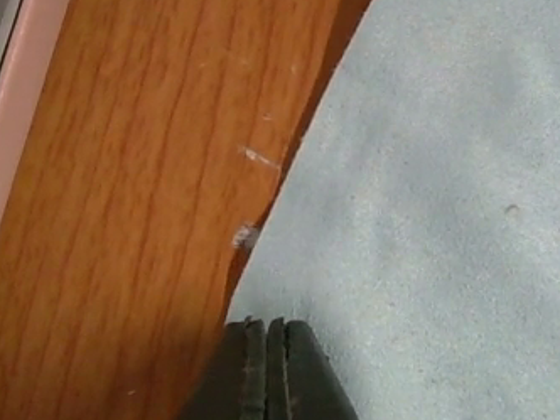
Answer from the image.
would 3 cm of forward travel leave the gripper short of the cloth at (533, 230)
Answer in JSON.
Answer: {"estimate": false}
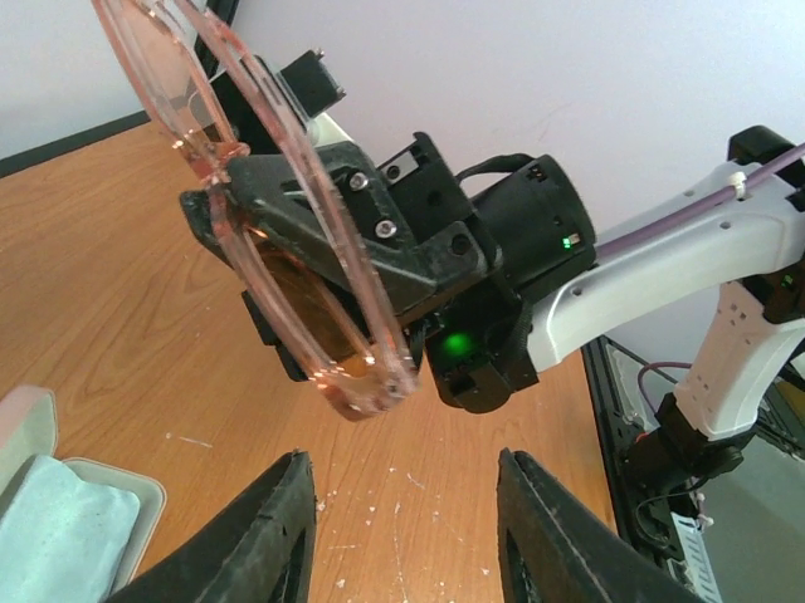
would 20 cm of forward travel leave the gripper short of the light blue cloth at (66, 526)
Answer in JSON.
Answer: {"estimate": false}
